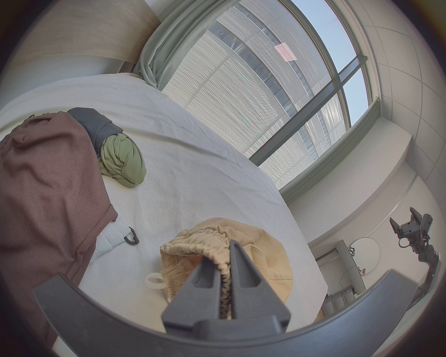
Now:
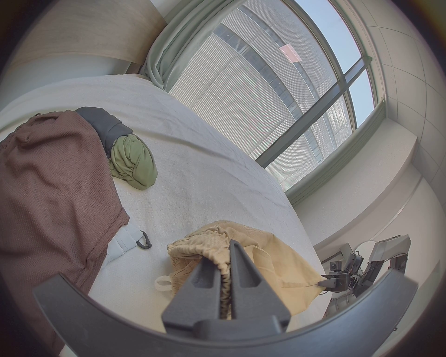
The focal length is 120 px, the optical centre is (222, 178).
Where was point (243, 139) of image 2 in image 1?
[236, 137]
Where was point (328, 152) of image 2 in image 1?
[322, 150]
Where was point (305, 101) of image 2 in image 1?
[300, 100]
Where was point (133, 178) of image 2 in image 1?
[122, 176]
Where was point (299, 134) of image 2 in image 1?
[293, 132]
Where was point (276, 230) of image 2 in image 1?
[268, 227]
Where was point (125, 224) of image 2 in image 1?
[113, 221]
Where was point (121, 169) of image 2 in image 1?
[110, 167]
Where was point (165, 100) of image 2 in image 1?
[158, 98]
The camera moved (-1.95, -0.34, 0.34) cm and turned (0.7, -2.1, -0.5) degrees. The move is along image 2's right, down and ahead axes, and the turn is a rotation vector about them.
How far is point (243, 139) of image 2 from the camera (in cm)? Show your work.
In image 1: (236, 137)
Lens distortion: small
Without the rotation = (236, 137) rotated by (-0.7, 2.1, 0.5) degrees = (241, 139)
Disparity in x = 241 - 243 = -2 px, too small to triangulate
Estimated depth ~ 135.4 cm
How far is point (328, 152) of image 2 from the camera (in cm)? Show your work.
In image 1: (322, 150)
Lens distortion: too large to triangulate
Estimated depth ~ 148.0 cm
